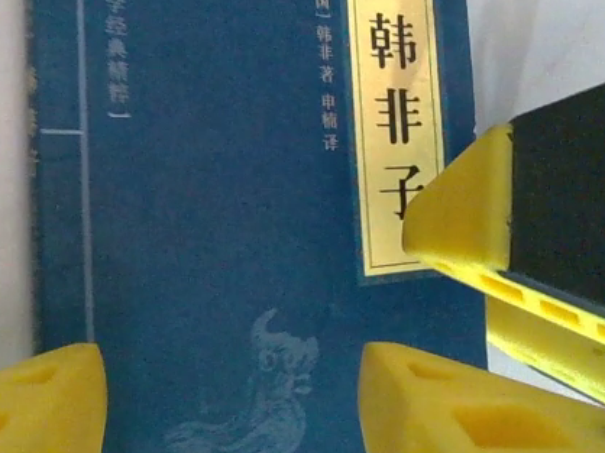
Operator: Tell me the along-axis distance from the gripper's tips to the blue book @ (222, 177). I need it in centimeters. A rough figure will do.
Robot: The blue book @ (222, 177): 5 centimeters.
